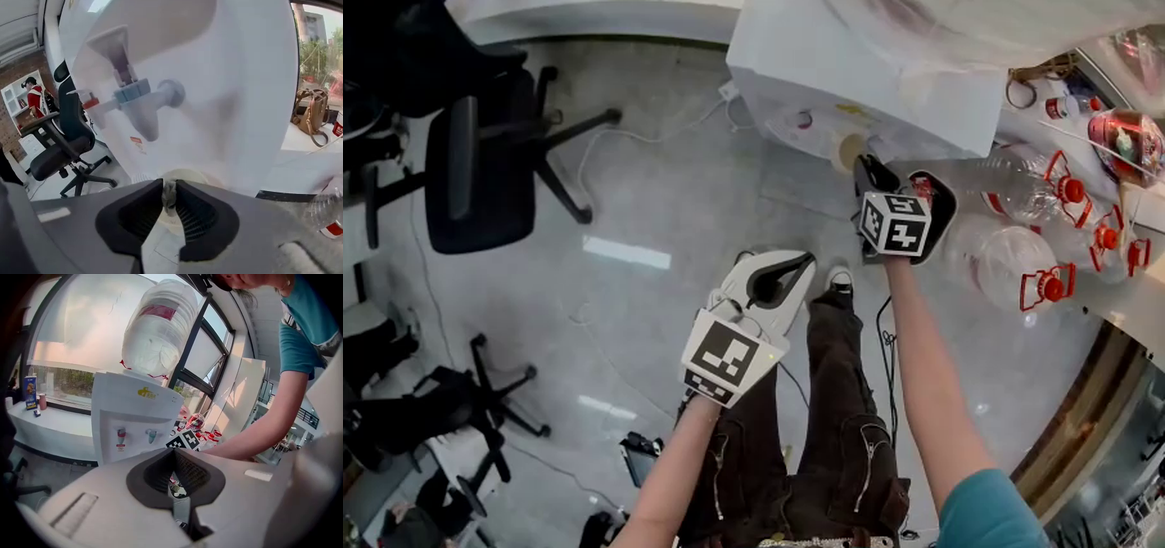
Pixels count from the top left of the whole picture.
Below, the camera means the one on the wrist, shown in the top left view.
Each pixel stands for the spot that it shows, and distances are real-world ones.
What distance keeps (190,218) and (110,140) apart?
0.718 feet

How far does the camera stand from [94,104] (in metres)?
0.124

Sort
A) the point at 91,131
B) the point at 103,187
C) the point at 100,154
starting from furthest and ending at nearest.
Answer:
the point at 100,154
the point at 103,187
the point at 91,131

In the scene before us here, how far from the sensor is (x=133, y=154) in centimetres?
23.1

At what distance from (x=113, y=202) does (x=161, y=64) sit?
0.372 feet

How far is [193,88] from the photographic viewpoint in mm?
88

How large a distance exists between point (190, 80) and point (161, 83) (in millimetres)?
30

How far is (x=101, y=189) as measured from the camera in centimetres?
82.0

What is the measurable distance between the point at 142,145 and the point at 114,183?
85.9cm

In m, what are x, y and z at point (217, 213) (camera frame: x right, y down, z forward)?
(0.026, 0.044, 0.052)

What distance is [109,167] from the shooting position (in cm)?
103.5

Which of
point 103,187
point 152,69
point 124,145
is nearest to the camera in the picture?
point 152,69

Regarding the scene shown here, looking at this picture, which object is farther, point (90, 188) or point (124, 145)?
point (90, 188)

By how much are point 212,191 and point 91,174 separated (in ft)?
4.362

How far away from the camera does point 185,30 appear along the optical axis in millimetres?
61

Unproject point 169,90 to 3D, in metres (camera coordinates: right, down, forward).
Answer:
(-0.002, -0.043, 0.094)

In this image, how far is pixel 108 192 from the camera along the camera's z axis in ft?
0.220

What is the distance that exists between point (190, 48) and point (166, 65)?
1.04 inches

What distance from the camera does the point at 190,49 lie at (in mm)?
69

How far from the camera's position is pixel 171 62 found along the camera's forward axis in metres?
0.081

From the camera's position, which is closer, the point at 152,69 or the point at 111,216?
the point at 111,216

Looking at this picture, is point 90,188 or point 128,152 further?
point 90,188

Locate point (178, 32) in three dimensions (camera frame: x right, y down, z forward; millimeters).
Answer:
(6, -83, 64)
